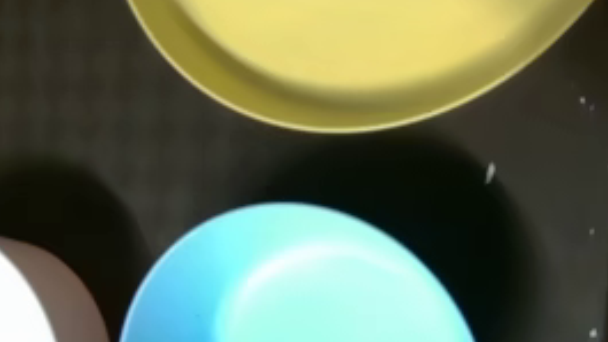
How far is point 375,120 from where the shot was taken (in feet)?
0.820

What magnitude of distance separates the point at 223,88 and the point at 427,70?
72 mm

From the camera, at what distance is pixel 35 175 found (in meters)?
0.312

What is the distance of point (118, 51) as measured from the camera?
0.977ft

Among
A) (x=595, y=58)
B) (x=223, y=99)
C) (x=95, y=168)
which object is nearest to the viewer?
(x=595, y=58)

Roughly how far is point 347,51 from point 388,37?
0.049 feet

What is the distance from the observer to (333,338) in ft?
0.855

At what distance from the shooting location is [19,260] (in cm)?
27.6

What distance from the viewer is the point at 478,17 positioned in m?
0.247

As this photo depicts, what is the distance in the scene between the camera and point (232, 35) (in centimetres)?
27.8

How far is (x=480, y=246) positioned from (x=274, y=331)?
0.262ft

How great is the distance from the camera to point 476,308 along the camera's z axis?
9.71 inches

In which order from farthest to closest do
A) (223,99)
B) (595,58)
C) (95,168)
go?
(95,168) → (223,99) → (595,58)

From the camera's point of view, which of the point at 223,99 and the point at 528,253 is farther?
the point at 223,99

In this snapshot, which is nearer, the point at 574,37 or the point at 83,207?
the point at 574,37

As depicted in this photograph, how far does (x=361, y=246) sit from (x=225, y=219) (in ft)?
0.153

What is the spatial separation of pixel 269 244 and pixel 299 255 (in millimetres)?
12

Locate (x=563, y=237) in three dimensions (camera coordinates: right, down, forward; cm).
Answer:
(8.2, 2.1, 23.8)

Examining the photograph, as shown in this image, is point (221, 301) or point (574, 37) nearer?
point (574, 37)

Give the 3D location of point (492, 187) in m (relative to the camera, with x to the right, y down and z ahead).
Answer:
(0.061, 0.006, 0.246)

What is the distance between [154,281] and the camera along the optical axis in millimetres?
250

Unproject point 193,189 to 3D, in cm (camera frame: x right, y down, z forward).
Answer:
(-4.2, 0.7, 28.5)

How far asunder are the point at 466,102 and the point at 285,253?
0.081 meters
